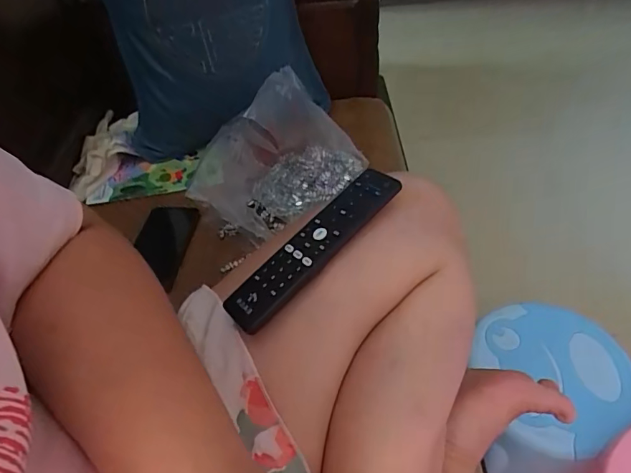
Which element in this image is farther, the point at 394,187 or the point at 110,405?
the point at 394,187

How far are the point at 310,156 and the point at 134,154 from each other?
1.083 feet

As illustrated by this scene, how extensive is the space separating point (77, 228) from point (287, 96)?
0.44 metres

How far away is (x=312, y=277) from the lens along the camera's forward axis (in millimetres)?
342

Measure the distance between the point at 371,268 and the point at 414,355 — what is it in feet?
0.24

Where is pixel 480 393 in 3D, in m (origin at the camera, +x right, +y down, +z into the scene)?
(0.163, 0.154, 0.443)

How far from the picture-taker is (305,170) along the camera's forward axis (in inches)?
29.27

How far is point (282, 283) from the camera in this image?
0.34m

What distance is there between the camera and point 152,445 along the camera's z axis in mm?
187

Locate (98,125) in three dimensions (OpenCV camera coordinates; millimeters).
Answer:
(-395, -204, 852)

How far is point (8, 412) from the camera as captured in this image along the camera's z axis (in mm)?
180

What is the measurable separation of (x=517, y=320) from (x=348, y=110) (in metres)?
0.54

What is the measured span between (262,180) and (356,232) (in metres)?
0.39

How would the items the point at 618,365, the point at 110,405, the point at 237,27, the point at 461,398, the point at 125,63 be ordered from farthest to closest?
the point at 237,27, the point at 125,63, the point at 618,365, the point at 461,398, the point at 110,405

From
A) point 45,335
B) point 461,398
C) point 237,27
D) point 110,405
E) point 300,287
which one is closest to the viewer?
point 110,405

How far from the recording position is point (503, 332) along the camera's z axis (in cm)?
74.6

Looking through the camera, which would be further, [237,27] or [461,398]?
[237,27]

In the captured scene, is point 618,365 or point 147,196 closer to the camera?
point 618,365

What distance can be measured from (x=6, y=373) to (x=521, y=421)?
66.5cm

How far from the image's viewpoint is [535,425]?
64.7 cm

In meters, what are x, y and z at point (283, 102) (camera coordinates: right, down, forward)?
(-0.046, -0.197, 0.669)

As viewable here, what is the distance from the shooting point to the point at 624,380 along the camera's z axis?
0.66 metres

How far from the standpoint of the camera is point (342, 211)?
36.9cm
